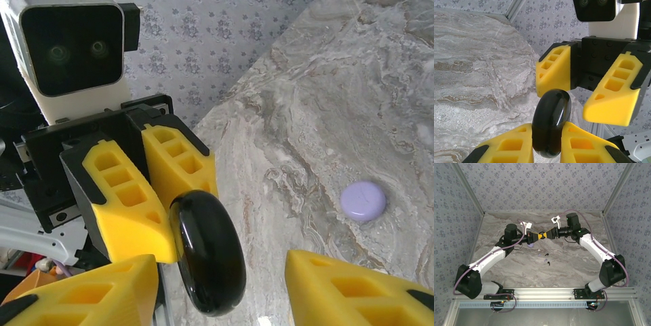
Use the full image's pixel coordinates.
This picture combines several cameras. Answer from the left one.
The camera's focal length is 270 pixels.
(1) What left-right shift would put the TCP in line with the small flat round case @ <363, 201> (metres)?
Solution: 0.169 metres right, roughly.
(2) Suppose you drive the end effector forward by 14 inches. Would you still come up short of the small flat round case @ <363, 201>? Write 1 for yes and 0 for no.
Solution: 0
